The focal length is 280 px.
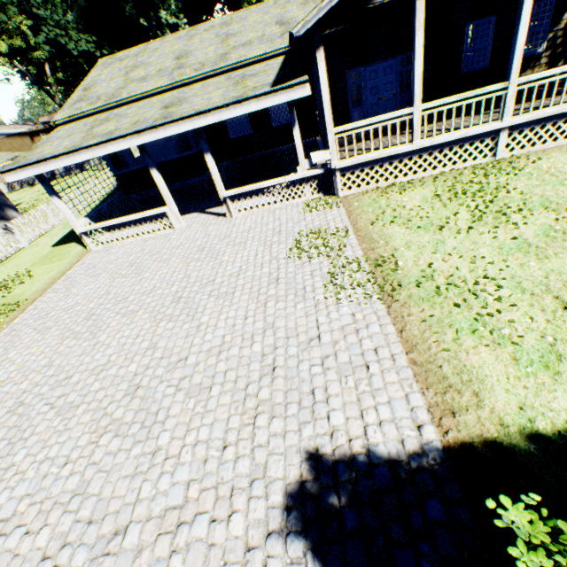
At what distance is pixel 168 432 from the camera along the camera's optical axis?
418 centimetres

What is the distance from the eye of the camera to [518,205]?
6605 millimetres

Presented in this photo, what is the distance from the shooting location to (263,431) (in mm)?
3855

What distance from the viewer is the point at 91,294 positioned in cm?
840

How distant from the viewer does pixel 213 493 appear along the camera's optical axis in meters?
3.39

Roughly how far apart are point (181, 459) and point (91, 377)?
2.96 m

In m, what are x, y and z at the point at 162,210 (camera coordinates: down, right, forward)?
(-2.65, -4.39, 10.30)

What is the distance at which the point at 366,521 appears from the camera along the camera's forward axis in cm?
286

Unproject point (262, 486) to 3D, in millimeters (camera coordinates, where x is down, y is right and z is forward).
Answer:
(2385, -244, 3326)

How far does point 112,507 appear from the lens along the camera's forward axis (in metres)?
3.55

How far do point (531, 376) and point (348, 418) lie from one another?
235cm

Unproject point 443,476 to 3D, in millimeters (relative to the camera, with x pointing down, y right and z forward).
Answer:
(2036, 1690, 2996)

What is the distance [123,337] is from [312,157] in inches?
335

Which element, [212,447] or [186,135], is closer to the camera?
[212,447]

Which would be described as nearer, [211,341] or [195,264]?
[211,341]

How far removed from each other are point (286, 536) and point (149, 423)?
2.60 meters

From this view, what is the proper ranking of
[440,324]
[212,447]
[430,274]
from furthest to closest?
1. [430,274]
2. [440,324]
3. [212,447]

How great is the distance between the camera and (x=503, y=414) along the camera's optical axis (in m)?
3.32

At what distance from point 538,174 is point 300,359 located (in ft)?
27.3

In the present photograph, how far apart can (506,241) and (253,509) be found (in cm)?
645

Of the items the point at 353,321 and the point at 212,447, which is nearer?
the point at 212,447

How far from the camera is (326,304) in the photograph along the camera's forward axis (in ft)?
18.2

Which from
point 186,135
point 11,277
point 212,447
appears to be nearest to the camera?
point 212,447
